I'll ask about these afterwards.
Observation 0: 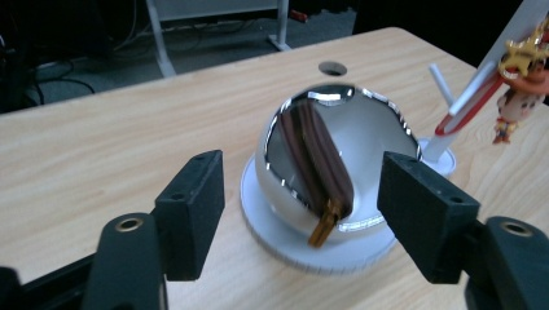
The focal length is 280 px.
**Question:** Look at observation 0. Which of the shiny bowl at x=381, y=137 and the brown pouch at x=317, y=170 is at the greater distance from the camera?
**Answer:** the shiny bowl

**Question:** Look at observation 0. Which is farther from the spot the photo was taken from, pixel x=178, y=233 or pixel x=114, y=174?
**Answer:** pixel x=114, y=174

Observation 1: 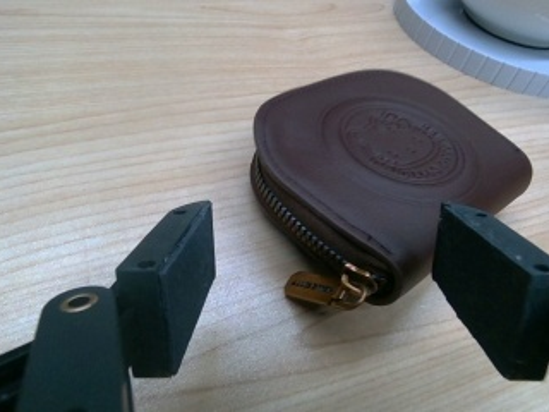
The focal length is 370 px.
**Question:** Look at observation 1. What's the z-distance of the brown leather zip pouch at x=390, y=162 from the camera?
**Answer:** ~5.2 in

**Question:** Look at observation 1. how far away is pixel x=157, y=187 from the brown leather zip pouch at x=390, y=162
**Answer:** ~3.6 in

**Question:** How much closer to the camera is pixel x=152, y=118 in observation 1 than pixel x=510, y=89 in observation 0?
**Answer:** 2.6 in

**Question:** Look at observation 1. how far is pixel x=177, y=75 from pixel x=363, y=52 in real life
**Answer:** ~4.7 in

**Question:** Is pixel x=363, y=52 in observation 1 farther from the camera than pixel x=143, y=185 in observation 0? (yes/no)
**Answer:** no

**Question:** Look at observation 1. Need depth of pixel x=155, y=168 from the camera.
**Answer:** ~6.2 in

